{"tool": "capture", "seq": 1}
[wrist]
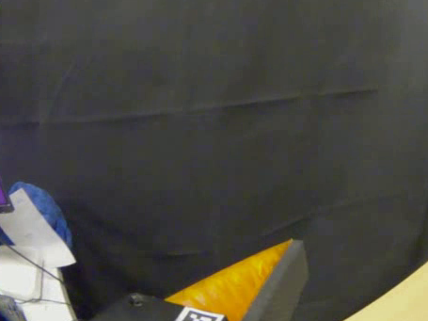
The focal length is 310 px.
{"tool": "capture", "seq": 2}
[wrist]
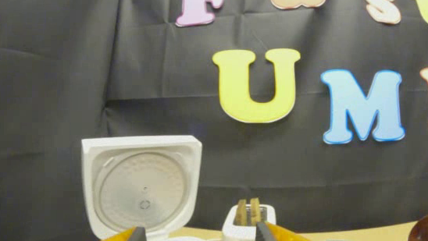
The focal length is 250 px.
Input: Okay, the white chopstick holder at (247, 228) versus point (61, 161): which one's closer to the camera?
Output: The nearer one is the white chopstick holder at (247, 228).
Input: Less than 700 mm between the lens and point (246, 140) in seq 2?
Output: No
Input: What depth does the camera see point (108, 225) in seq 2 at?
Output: Point (108, 225) in seq 2 sits about 438 mm away.
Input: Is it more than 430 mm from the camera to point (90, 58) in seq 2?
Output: Yes
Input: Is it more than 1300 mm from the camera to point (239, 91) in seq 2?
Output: No
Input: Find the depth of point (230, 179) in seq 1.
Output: 728 mm.
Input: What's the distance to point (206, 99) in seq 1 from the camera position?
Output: About 660 mm from the camera.
